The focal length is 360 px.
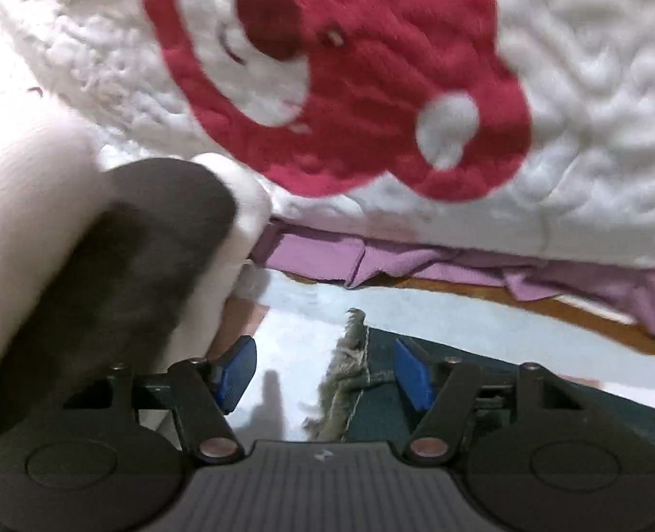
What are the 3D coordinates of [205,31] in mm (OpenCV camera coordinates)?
(-67, -130, 159)

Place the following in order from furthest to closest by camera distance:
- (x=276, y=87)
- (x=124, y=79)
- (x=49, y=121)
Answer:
(x=124, y=79) > (x=276, y=87) > (x=49, y=121)

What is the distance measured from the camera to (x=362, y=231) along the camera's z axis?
217 mm

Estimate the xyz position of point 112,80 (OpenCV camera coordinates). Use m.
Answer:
(-0.164, -0.142, 0.211)

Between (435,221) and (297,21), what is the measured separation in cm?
12.9

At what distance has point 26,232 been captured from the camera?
0.093m

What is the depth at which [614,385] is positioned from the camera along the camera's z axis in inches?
5.26

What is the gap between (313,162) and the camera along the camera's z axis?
20.3 cm

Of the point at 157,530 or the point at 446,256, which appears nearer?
the point at 157,530

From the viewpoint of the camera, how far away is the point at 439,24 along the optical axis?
0.119 metres

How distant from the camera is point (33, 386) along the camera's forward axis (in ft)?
0.304

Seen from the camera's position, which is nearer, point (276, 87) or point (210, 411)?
point (210, 411)

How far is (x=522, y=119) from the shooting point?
0.439ft

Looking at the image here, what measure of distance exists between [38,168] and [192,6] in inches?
4.84

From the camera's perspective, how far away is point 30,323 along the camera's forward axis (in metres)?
0.099

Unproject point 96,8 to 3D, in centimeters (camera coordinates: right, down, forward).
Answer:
(-16.0, -18.0, 16.2)

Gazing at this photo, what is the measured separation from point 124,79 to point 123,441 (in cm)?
25.3

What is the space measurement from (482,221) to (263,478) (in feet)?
0.564

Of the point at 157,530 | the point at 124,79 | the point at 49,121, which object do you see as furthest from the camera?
the point at 124,79

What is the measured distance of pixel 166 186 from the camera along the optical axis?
16.5 cm

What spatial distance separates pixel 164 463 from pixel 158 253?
0.116 m

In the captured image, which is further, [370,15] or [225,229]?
[225,229]

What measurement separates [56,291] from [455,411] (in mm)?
143
